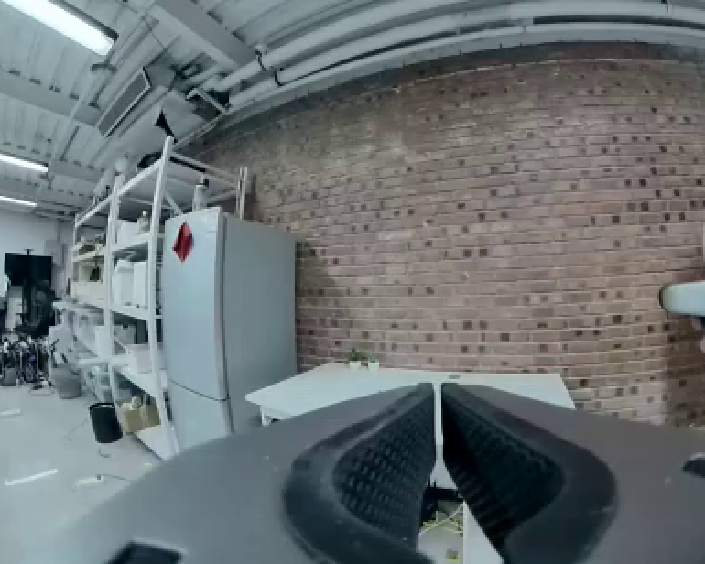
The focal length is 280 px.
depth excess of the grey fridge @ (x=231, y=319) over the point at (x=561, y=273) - 0.26 m
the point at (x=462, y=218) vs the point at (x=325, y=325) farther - the point at (x=325, y=325)
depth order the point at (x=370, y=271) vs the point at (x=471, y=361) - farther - the point at (x=370, y=271)
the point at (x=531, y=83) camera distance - 1.02 m
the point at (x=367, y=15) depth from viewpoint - 1.05 m
